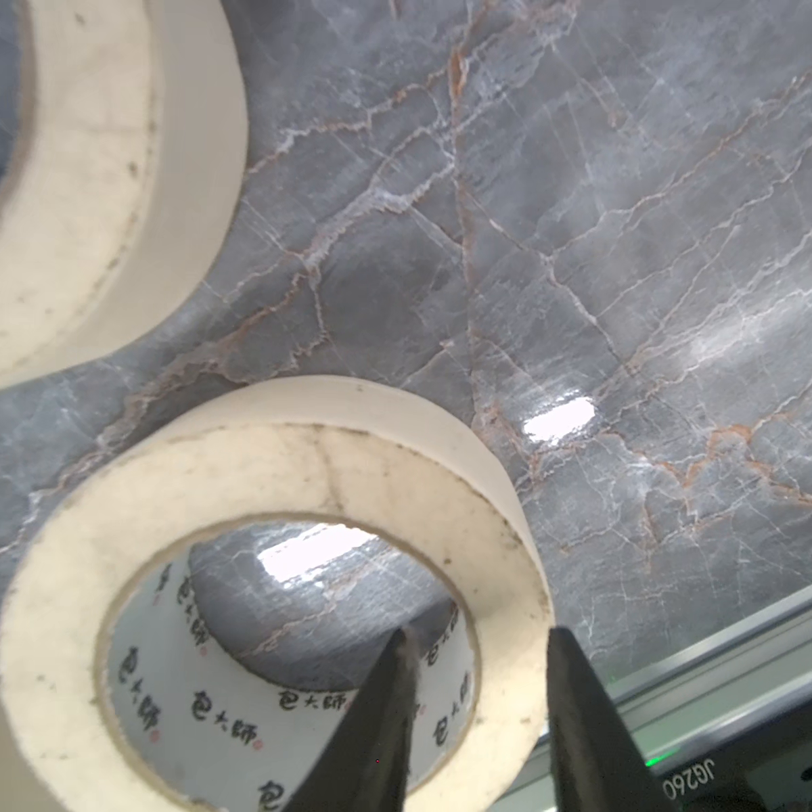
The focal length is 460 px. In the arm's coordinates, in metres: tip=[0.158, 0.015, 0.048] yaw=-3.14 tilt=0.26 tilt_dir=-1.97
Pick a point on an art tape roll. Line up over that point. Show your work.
Art tape roll: at (90, 246)
Spot straight below the gripper: (463, 540)
Error right in the image ≈ -0.065 m
Error up in the image ≈ 0.075 m
Image right, in the arm's axes = (cos(yaw), sin(yaw)) = (cos(-3.14), sin(-3.14)) = (-1.000, -0.002)
Image up, in the arm's axes = (-sin(yaw), cos(yaw)) = (0.002, -1.000)
Move = error right · image right + error up · image up = -0.065 · (-1.000, -0.002) + 0.075 · (0.002, -1.000) = (0.065, -0.075) m
Target = tip + move = (0.158, 0.015) + (0.065, -0.075) = (0.223, -0.060) m
Length of the move = √(0.065² + (-0.075)²) = 0.099 m
Lined up before the move (within 0.02 m)? 0.099 ≥ 0.02, so no
